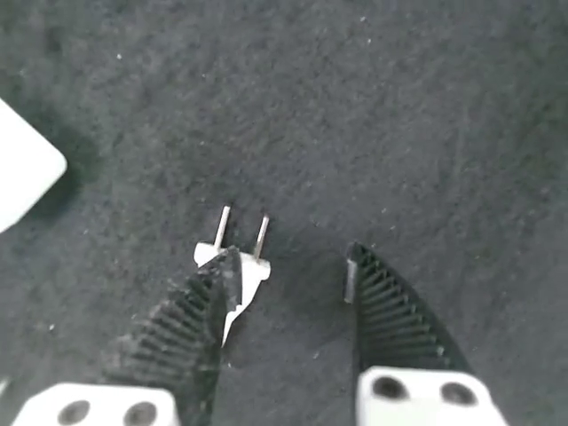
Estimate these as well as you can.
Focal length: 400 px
ok so the surface at (x=472, y=312) and the surface at (x=273, y=147), which one is further away from the camera in this shot
the surface at (x=472, y=312)
